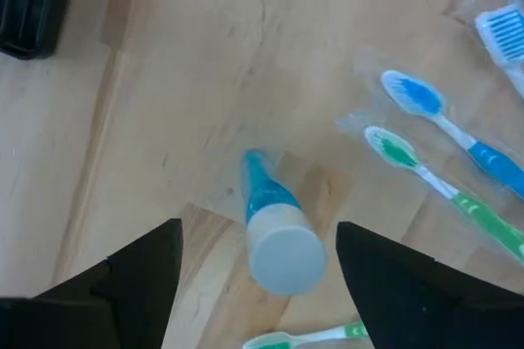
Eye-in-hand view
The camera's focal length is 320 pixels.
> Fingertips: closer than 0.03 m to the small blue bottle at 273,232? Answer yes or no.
yes
